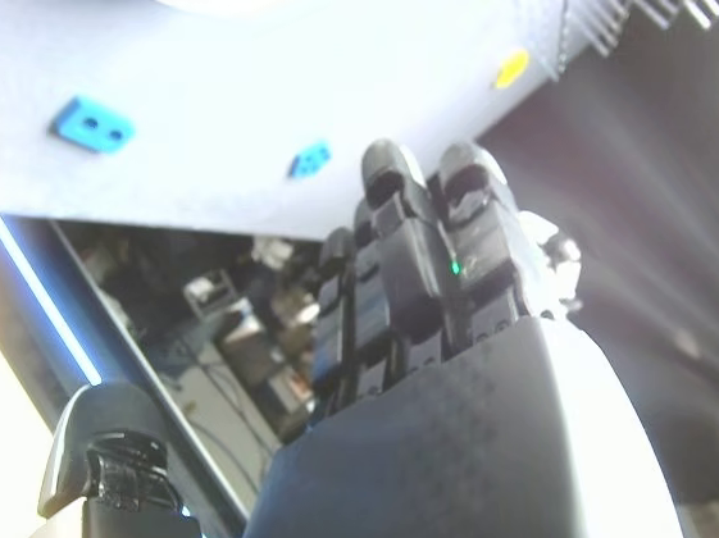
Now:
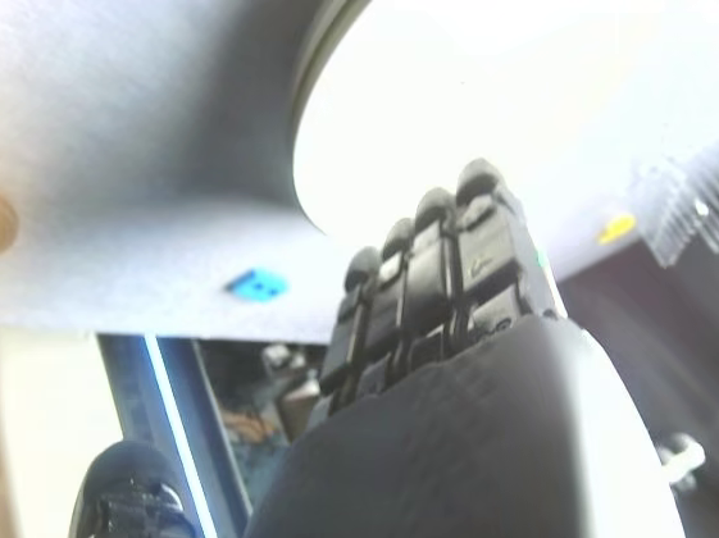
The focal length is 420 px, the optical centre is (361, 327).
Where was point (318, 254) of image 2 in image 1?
[157, 77]
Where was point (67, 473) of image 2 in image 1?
out of view
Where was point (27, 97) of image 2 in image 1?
out of view
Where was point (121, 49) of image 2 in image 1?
out of view
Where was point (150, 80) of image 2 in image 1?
out of view
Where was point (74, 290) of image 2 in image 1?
out of view
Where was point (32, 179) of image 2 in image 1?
out of view
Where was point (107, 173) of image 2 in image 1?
out of view
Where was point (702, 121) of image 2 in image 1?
out of view
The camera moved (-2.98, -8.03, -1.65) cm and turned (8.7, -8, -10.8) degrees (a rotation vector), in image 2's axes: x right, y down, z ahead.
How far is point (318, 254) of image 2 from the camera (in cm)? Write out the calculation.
Same point in image 1: (157, 77)
Lens distortion: small
Without the rotation = (157, 77) rotated by (-8.7, 8, 10.8) degrees = (275, 142)
Shift in y = 142 - 254 = -112 px
Pixels from centre = 142 - 327 = -185 px
Depth = (focal length × move down - pixels from centre × move ahead) / shift = (420 × (-8.03) - (-185) × (-1.65)) / (-112) = (-3372.6 - 305.25) / (-112) = -3677.85 / (-112) = 32.8 cm
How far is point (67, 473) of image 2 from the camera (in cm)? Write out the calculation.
Same point in image 1: out of view, so can't triangulate
Depth by eye ≈ 47.0 cm
